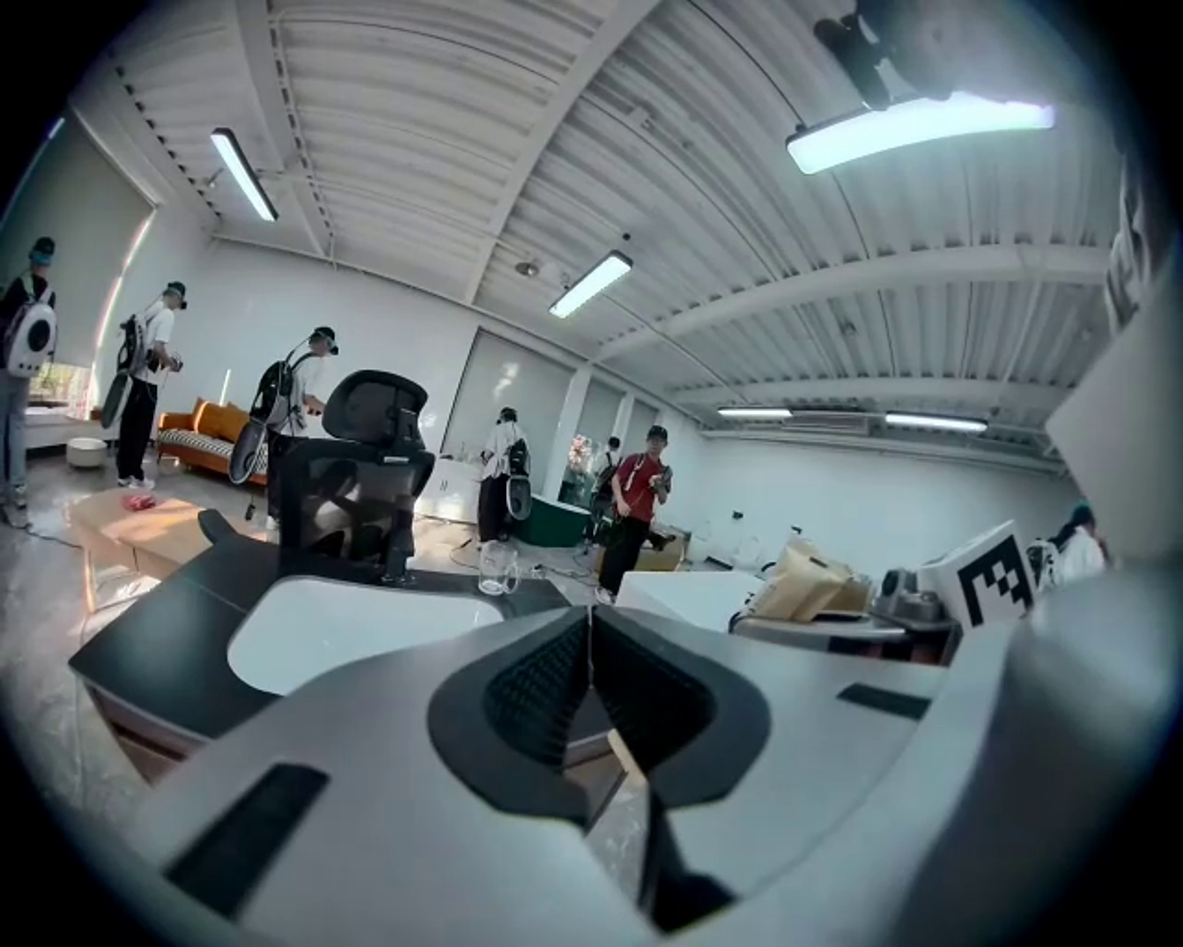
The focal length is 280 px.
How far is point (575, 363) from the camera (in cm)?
409.8
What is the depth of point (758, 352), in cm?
279.5
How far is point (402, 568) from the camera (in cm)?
50.6
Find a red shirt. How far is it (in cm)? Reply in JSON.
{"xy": [638, 494], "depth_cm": 230.4}
